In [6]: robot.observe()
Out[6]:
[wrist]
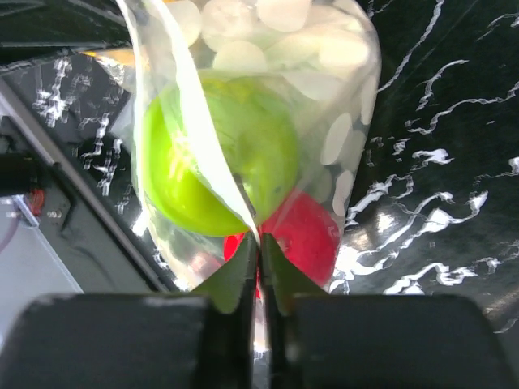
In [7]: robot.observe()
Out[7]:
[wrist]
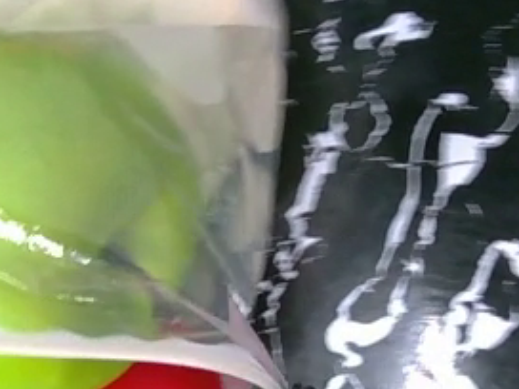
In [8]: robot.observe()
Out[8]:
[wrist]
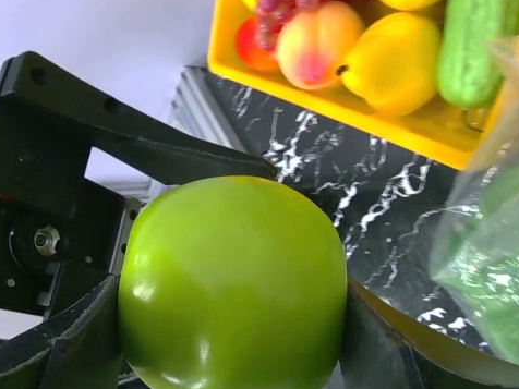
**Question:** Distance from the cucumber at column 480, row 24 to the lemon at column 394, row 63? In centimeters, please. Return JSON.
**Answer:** {"answer_cm": 5.8}

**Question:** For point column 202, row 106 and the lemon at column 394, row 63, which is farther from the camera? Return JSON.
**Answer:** {"answer": "point column 202, row 106"}

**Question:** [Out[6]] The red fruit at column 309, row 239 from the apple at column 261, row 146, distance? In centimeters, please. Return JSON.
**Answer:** {"answer_cm": 7.0}

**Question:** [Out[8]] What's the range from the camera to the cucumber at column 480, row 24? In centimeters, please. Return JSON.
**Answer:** {"answer_cm": 28.4}

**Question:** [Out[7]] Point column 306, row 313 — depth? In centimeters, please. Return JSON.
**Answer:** {"answer_cm": 28.3}

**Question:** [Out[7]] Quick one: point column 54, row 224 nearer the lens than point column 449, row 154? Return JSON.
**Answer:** {"answer": true}

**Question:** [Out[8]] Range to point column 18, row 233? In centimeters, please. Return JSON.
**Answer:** {"answer_cm": 18.9}

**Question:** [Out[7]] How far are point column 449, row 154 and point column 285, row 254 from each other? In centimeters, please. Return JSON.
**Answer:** {"answer_cm": 7.0}

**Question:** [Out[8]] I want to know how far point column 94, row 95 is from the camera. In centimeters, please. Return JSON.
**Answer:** {"answer_cm": 19.3}

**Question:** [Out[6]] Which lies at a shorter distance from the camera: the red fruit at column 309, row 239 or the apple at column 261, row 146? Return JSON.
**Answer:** {"answer": "apple"}

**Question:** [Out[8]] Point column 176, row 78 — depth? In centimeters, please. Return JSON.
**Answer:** {"answer_cm": 73.6}

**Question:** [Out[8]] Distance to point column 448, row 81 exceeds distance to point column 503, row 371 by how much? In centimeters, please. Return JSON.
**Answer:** {"answer_cm": 23.8}

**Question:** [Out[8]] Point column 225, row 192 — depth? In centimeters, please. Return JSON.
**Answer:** {"answer_cm": 12.6}

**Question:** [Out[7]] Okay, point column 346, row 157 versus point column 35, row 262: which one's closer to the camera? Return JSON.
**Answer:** {"answer": "point column 35, row 262"}

